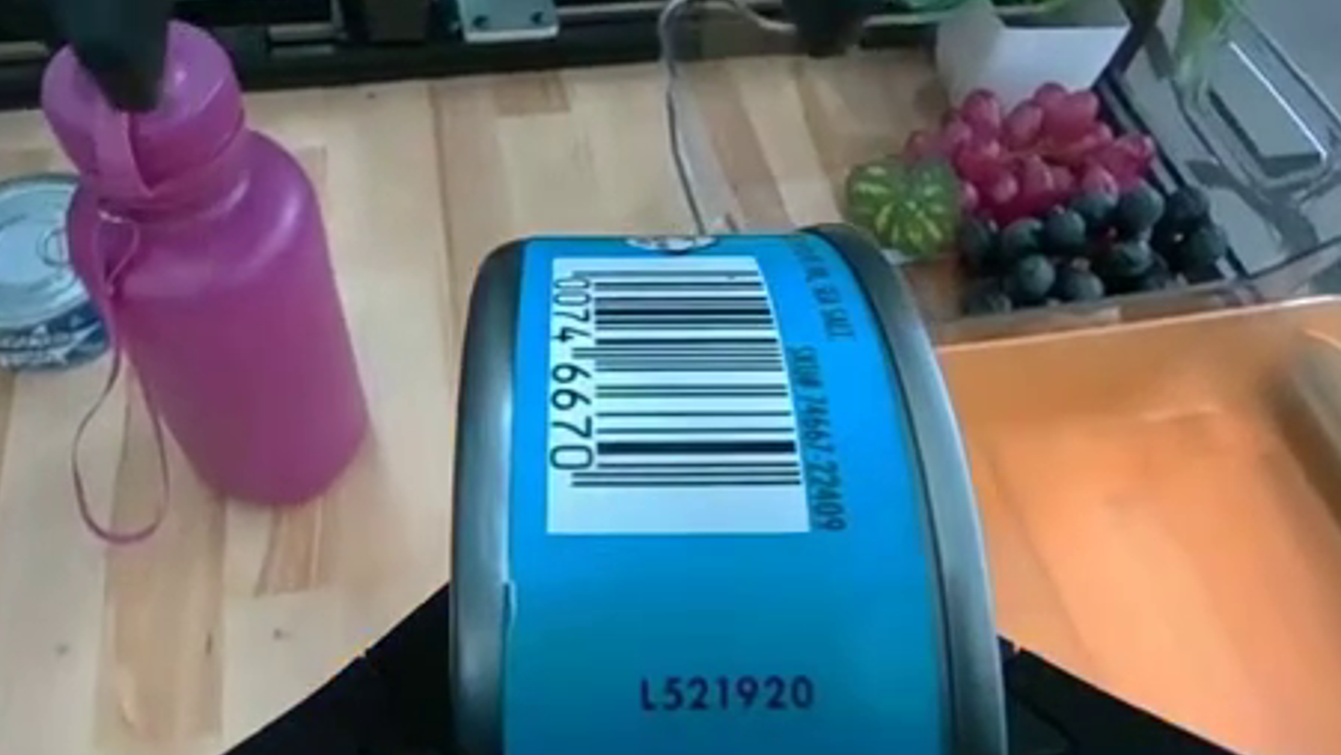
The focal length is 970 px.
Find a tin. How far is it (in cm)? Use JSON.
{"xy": [1, 286], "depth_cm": 38.8}
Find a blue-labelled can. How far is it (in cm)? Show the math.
Position in the image: (726, 664)
Edges: (455, 601), (987, 591)
Apparent size = √((987 − 455)² + (601 − 591)²) = 532 px
Physical size ≈ 3.3 cm
Depth = focal length × physical size ÷ apparent size = 970 × 3.3 ÷ 532 = 6.0 cm
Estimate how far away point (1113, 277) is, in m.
0.402
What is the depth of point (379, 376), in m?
0.411
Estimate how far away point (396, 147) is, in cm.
48.6
